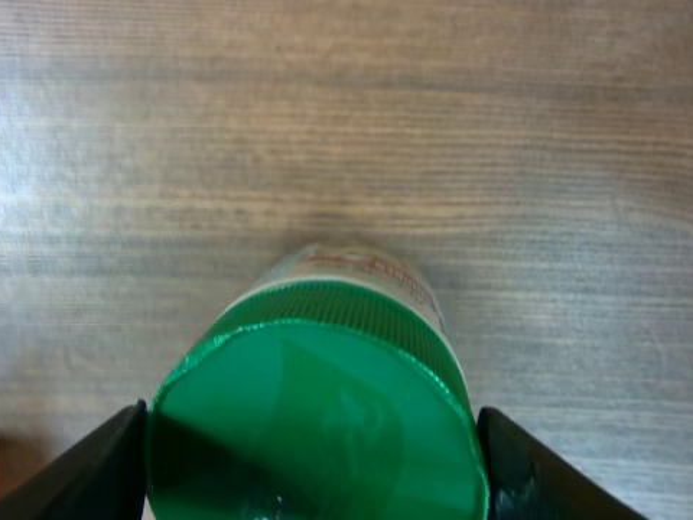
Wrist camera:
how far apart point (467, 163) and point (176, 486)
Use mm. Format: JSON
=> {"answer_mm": 141}
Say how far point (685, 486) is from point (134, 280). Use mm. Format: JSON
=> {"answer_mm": 232}
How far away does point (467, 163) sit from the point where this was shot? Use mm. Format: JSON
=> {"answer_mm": 175}
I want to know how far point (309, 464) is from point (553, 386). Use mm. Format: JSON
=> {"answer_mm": 134}
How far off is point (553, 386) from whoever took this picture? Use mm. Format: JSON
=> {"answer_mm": 187}
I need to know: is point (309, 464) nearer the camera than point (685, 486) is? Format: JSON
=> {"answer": true}
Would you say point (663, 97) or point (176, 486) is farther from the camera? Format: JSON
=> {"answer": "point (663, 97)"}
